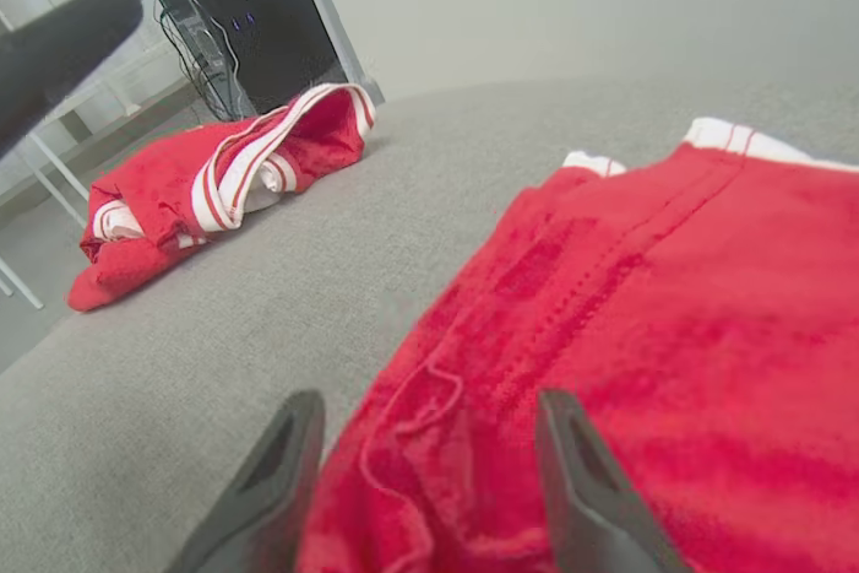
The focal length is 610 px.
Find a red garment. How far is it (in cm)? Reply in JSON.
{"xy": [180, 183], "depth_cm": 38.9}
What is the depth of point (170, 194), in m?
0.382
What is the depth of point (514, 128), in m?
0.336
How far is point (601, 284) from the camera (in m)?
0.114
